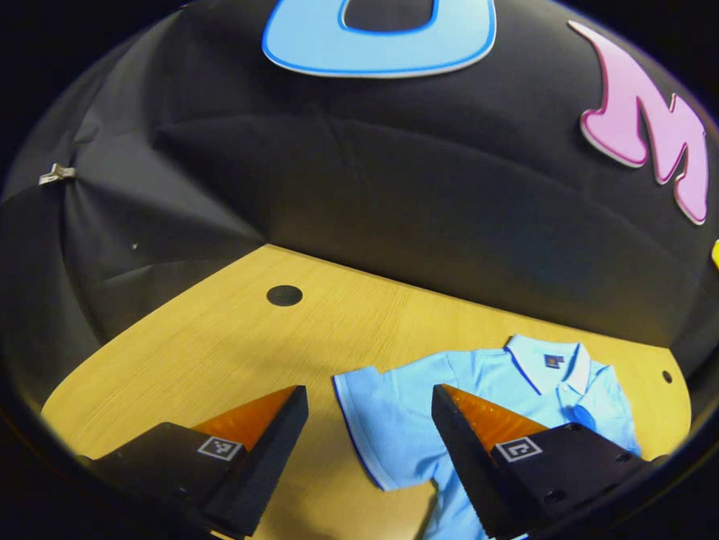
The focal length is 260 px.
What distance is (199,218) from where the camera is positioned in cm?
41.4

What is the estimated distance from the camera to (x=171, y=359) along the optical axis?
21.1 centimetres

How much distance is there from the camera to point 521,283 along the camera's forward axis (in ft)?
1.112

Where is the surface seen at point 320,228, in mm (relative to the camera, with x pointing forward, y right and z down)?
(406, -63, -75)

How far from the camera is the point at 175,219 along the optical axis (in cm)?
39.4

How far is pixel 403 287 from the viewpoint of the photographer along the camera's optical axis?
1.358ft

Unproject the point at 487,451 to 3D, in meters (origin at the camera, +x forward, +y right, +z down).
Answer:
(0.065, 0.047, 0.078)

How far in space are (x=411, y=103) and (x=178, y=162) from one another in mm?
413

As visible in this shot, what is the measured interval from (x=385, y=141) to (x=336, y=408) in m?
0.322

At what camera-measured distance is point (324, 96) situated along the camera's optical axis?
0.240 metres

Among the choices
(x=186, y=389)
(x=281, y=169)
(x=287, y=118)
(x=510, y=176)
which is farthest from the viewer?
(x=281, y=169)

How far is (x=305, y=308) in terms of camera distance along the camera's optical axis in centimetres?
33.5

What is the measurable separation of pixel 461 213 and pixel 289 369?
0.285 metres

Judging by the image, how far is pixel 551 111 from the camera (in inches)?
6.54

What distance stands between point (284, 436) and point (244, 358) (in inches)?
6.64

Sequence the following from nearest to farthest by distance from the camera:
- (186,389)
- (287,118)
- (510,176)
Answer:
(186,389), (510,176), (287,118)

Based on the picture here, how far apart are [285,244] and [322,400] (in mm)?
333

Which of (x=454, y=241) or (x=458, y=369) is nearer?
(x=458, y=369)

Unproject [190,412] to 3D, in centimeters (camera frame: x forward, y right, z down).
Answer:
(16.4, -15.9, 14.5)

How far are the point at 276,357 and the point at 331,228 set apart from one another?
0.234 metres

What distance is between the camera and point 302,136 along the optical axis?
0.288 meters

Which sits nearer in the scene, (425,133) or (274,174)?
(425,133)

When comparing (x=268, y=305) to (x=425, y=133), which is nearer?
(x=425, y=133)
